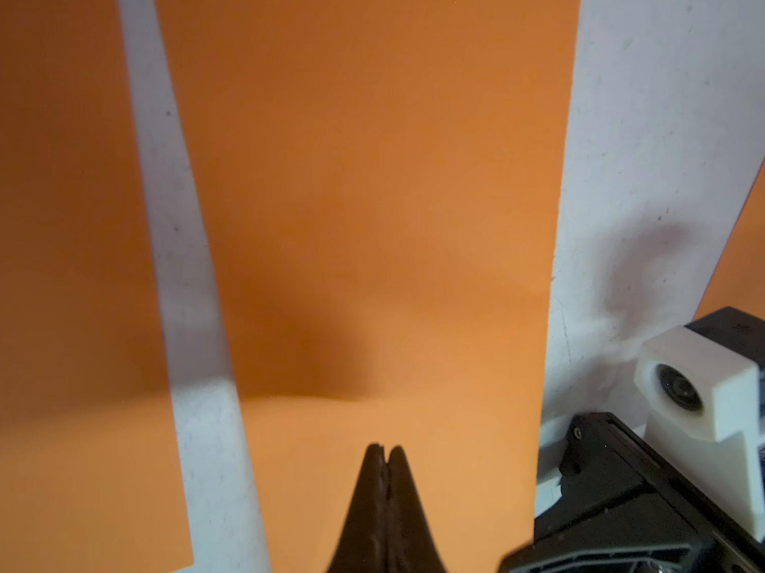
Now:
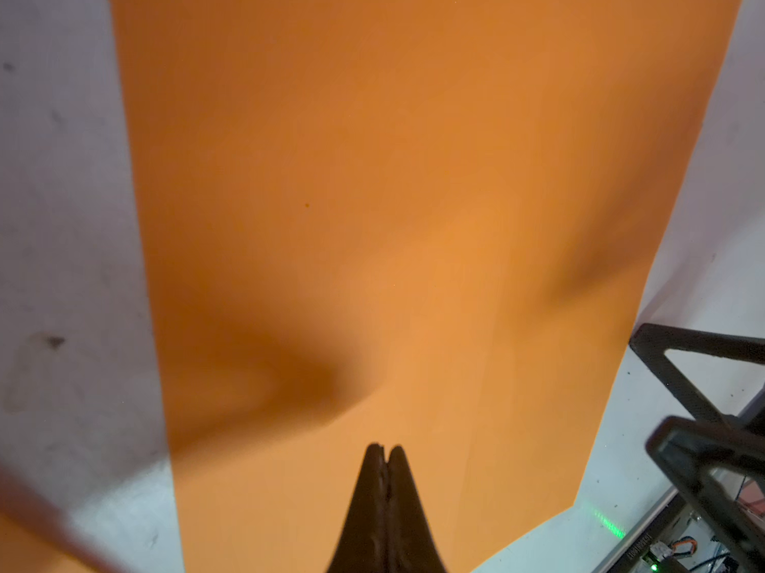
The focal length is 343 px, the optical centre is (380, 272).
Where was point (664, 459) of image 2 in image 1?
moved
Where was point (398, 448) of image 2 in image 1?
on the gripper
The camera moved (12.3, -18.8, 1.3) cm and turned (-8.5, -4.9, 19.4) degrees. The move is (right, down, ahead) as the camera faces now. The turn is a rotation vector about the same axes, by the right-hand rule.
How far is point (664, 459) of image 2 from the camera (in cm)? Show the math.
In image 1: it moved, so can't triangulate
Depth: about 11.2 cm
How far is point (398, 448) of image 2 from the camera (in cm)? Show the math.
In image 1: it moves with the camera, so can't triangulate
Depth: about 9.1 cm
